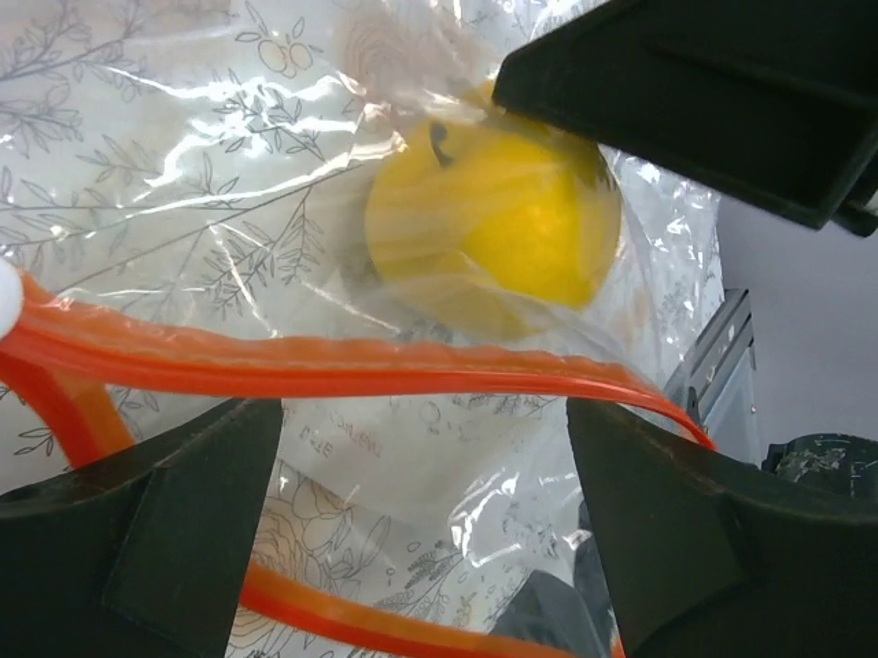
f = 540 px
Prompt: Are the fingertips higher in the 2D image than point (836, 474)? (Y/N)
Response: Y

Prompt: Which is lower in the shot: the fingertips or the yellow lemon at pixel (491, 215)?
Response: the fingertips

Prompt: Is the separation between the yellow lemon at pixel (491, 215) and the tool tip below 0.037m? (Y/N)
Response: N

